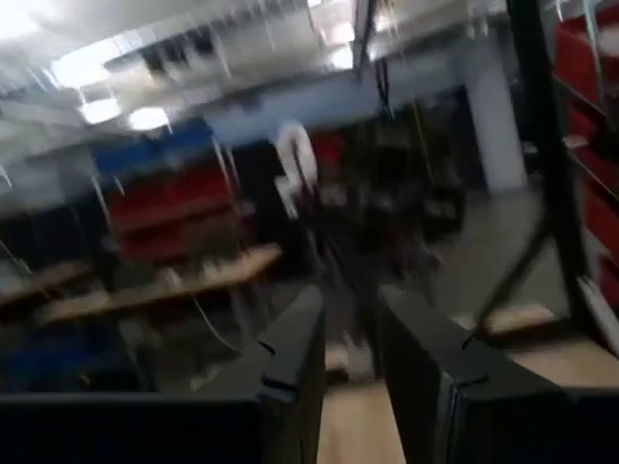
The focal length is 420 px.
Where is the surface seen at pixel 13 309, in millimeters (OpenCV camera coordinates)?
(-2326, 613, 3249)

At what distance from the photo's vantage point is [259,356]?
2.73 inches

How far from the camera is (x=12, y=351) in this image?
9.908 ft

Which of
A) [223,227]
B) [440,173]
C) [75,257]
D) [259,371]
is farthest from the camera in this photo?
[75,257]

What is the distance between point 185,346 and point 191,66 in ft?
8.331

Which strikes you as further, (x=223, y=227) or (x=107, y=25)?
(x=107, y=25)

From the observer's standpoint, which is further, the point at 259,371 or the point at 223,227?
the point at 223,227

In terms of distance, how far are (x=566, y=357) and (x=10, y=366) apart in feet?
11.366

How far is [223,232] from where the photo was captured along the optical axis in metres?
3.200

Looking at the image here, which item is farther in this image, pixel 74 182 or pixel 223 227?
pixel 74 182

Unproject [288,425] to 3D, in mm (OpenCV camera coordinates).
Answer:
(-2, 23, 49)

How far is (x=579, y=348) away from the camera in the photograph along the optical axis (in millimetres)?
696

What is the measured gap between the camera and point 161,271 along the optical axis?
9.742 ft

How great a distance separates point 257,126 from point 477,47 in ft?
7.294

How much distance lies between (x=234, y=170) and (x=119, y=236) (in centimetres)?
114.9

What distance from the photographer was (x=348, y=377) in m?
0.793

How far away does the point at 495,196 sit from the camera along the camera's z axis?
4040 mm

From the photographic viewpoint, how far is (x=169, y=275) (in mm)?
2893

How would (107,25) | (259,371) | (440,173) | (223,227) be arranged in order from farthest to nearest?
(107,25) → (223,227) → (440,173) → (259,371)

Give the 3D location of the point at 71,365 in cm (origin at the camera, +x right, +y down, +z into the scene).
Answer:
(-139.4, 78.3, 242.4)

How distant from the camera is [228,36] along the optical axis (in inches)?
152.10

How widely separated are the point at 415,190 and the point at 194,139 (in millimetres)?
3269

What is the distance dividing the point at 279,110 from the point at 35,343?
2775 mm
